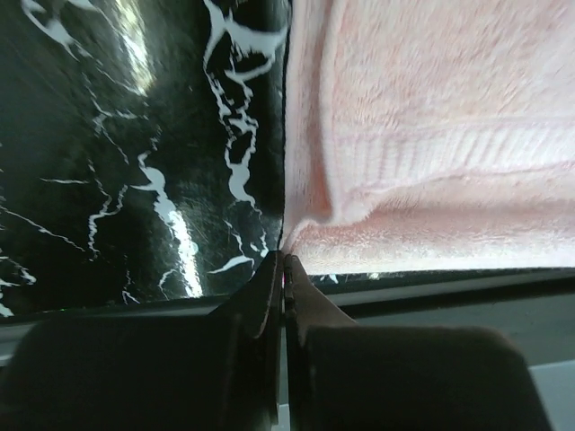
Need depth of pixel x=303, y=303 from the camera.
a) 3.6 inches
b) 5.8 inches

a) 3.6 inches

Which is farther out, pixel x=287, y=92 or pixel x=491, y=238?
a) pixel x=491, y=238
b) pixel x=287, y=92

a) pixel x=491, y=238

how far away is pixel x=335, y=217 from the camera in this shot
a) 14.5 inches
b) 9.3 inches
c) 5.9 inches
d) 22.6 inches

c) 5.9 inches

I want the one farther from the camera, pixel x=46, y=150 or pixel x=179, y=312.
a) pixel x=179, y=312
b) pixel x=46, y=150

a) pixel x=179, y=312

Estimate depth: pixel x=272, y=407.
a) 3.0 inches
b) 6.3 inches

a) 3.0 inches

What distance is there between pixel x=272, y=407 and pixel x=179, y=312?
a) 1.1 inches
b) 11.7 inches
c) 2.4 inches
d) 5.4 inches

d) 5.4 inches

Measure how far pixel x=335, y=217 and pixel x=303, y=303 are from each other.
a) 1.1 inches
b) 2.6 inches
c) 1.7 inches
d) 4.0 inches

b) 2.6 inches

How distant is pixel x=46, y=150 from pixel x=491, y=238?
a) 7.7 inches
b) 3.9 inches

a) 7.7 inches

